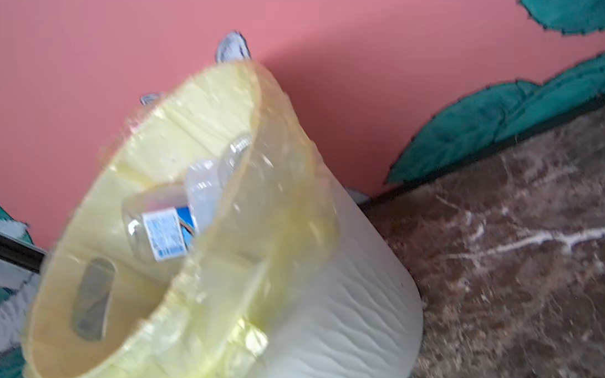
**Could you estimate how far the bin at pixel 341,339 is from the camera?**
Approx. 0.294 m.

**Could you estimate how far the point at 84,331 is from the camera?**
Approx. 0.341 m.

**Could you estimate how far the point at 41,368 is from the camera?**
Approx. 0.265 m.

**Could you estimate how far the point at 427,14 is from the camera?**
Approx. 0.421 m.

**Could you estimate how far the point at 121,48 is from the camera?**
Approx. 0.491 m.

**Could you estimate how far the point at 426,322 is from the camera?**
Approx. 0.405 m.

